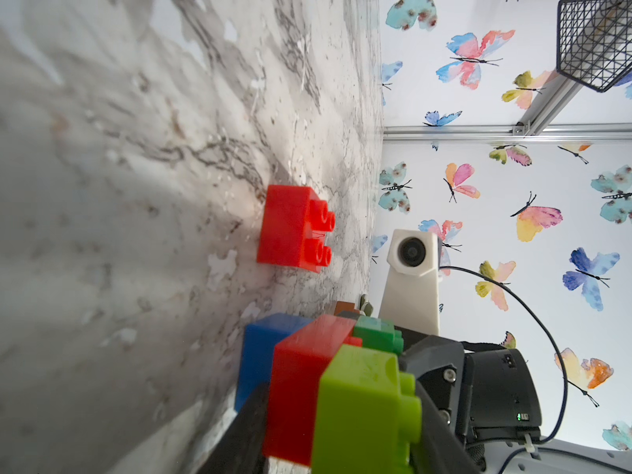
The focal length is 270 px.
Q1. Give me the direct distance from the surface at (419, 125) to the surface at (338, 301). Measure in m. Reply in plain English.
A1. Taking depth into account, the surface at (419, 125) and the surface at (338, 301) are 0.624 meters apart.

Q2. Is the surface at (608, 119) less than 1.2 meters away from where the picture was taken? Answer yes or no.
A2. Yes.

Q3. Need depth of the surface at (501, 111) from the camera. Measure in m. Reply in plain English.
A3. The camera's distance to the surface at (501, 111) comes out to 0.644 meters.

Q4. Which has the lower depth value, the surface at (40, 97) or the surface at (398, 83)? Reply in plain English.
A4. Checking the surface at (40, 97) against the surface at (398, 83), the one with less depth is the surface at (40, 97).

